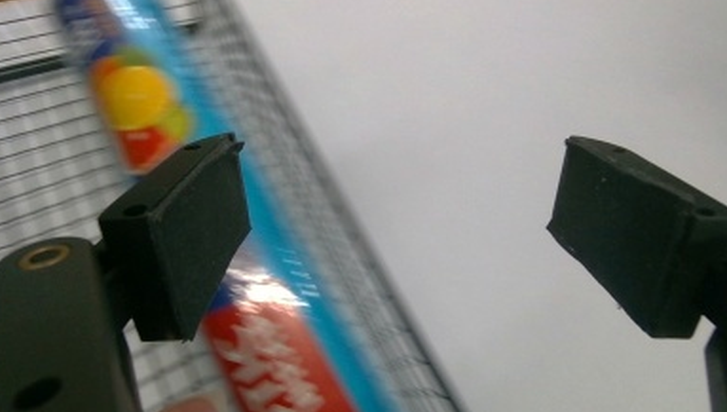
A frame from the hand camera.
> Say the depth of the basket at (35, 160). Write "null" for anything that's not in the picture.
The depth is 22.6cm.
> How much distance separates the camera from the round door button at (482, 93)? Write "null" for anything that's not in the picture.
null
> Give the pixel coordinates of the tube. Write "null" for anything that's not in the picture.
(137, 103)
